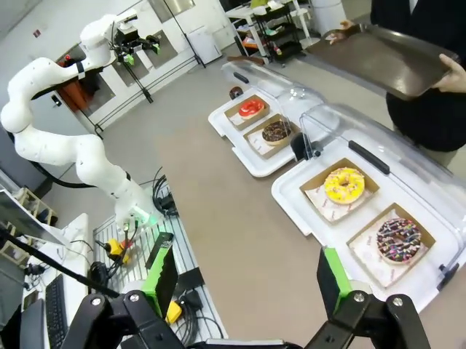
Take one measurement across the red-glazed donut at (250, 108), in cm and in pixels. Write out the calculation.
Actual size ~ 9.4 cm
Edge pixels: (238, 112), (262, 102)
Apparent size = sqrt((262 - 238)**2 + (112 - 102)**2) = 26 px
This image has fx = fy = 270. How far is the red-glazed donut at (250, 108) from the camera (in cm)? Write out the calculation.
Depth = focal length * actual size / apparent size = 270 * 9.4 / 26 = 97.6 cm
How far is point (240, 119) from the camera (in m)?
0.949
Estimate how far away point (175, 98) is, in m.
3.514
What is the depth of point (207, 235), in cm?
68.5
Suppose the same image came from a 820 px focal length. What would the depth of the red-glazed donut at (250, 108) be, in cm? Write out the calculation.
Depth = focal length * actual size / apparent size = 820 * 9.4 / 26 = 296.5 cm
